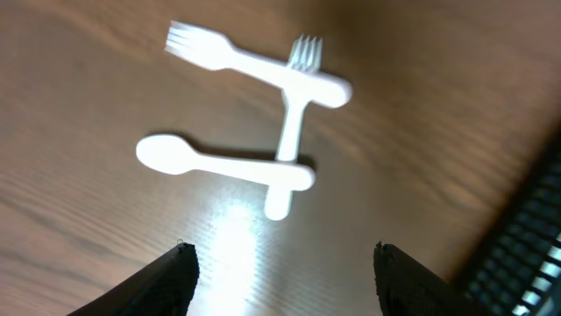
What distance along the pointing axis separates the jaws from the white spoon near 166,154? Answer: Around 16.0 centimetres to go.
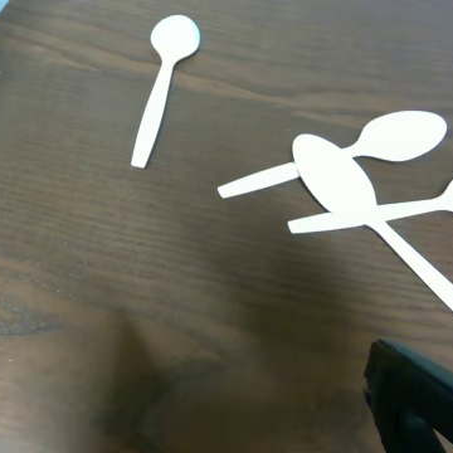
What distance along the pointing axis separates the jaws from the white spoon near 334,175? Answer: Around 17.7 centimetres to go.
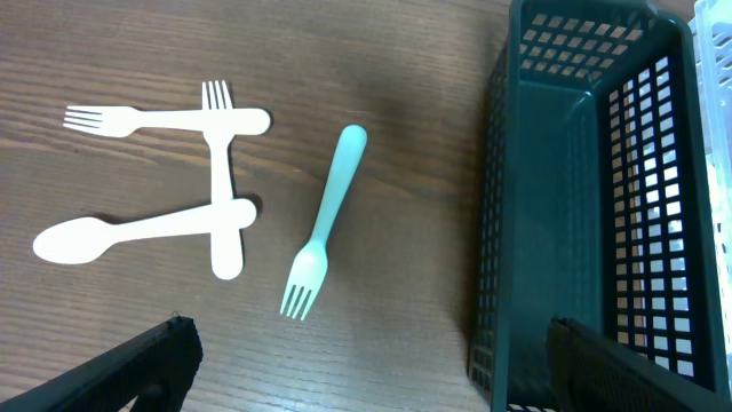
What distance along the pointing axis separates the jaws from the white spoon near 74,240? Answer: Around 16.0 centimetres to go.
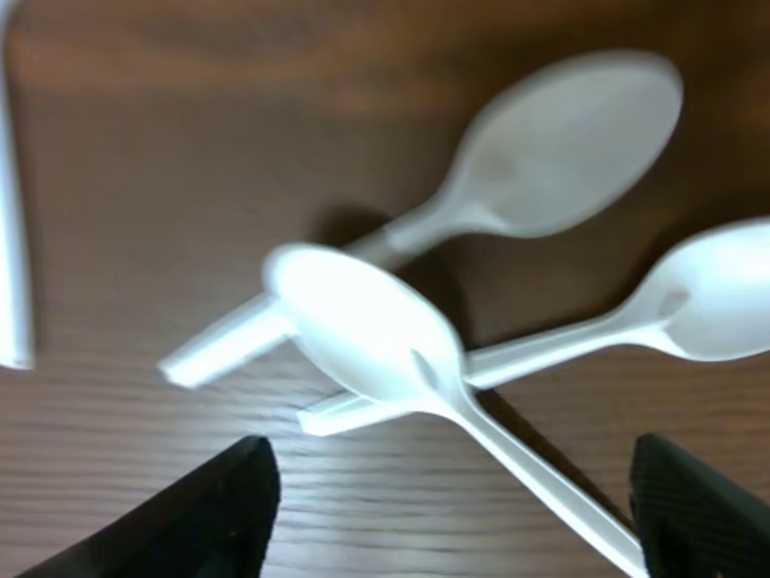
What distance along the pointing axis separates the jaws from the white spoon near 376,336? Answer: Around 6.2 centimetres to go.
